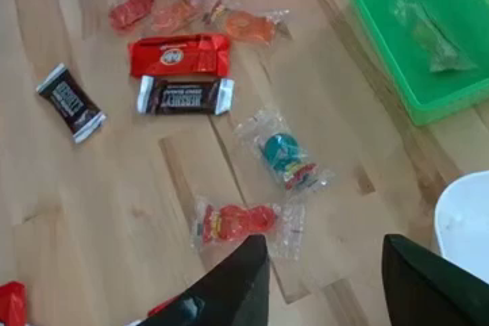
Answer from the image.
- In the gripper's frame of reference, is the green basket @ (468, 11) up or down from the jaws' axis, and how much?
- Up by 62 millimeters
- Sideways move to line up with the green basket @ (468, 11), please.
- Right by 118 millimeters
